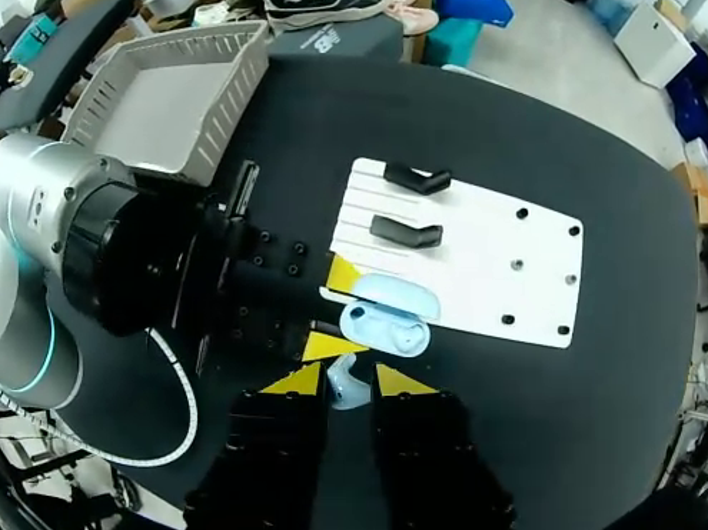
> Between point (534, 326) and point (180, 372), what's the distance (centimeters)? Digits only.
40.3
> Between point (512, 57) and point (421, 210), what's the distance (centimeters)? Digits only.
162.0
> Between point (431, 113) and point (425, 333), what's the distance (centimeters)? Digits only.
29.9
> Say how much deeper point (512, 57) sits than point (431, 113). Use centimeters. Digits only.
86.7
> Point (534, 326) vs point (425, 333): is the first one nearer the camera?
no
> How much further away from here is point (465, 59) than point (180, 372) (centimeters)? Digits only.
75.5
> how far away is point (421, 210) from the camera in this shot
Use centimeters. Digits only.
31.2
